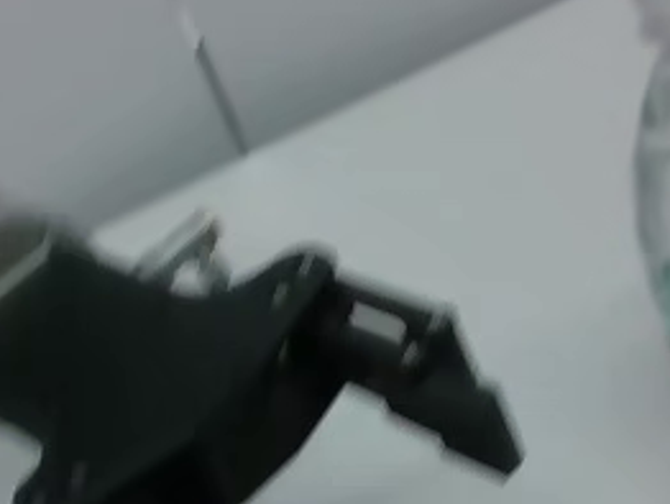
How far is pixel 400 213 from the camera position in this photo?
0.690m

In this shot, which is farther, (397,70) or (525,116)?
(397,70)

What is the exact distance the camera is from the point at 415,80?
805mm

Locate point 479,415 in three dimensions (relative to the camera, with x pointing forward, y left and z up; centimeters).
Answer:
(34.4, -3.2, -3.7)

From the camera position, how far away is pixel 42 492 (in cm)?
32.8

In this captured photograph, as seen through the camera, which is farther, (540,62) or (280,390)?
(540,62)

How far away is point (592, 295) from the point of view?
57.8cm

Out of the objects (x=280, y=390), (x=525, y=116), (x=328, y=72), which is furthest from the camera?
(x=328, y=72)

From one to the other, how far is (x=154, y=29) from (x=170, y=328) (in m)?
0.478

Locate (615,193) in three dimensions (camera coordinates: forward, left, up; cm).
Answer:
(63.7, -11.3, 2.3)

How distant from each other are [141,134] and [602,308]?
33.1 cm

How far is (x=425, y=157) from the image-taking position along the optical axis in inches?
28.61

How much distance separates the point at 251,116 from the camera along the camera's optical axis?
2.753 ft

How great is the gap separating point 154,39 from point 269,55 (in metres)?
0.062

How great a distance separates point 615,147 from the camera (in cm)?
66.8

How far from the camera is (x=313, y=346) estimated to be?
13.87 inches

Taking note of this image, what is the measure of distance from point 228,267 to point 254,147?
0.153m

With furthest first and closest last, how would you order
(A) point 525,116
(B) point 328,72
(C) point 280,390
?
(B) point 328,72, (A) point 525,116, (C) point 280,390

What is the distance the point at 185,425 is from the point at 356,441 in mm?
236

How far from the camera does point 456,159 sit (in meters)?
0.713

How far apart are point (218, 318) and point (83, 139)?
1.582ft

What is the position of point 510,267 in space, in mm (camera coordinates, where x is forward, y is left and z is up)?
(617, -69, -6)
